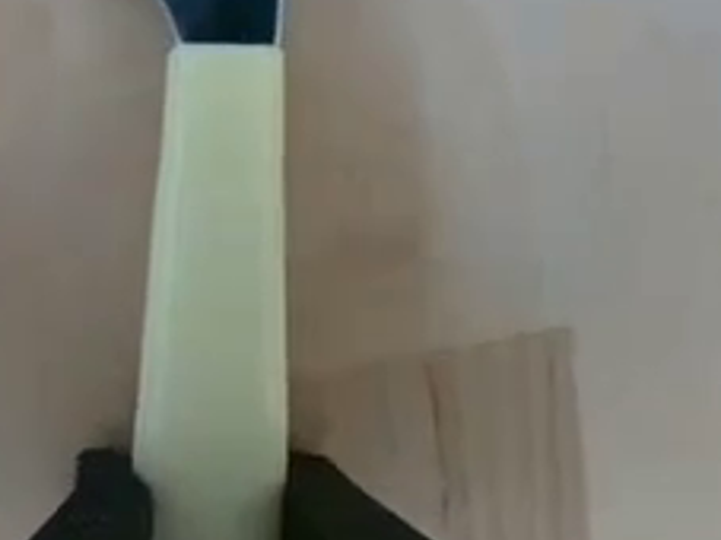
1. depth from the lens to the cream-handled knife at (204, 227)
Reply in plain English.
Its depth is about 8.4 cm.
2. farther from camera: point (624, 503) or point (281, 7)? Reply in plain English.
My answer is point (624, 503).
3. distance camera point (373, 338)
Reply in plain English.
Somewhere near 9.0 cm.
